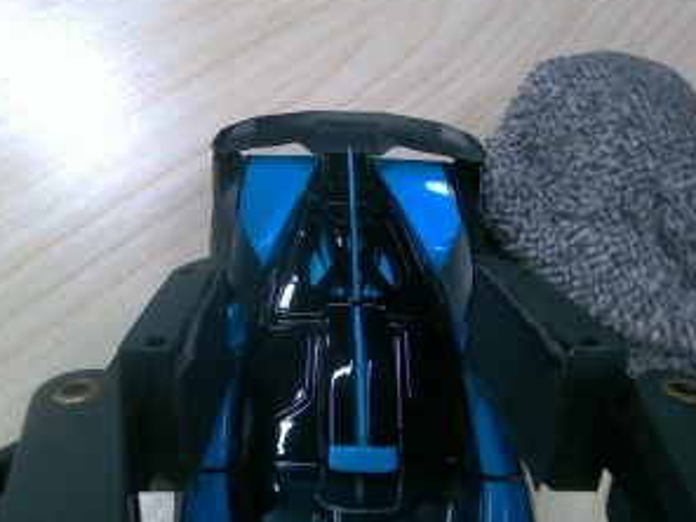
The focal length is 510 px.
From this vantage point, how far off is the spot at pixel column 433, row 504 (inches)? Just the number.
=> 3.2
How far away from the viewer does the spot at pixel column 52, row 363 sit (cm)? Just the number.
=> 12.1
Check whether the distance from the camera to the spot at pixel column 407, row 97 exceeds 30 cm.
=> No.
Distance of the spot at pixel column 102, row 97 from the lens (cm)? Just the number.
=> 17.7
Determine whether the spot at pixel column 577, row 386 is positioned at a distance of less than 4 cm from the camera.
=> No.
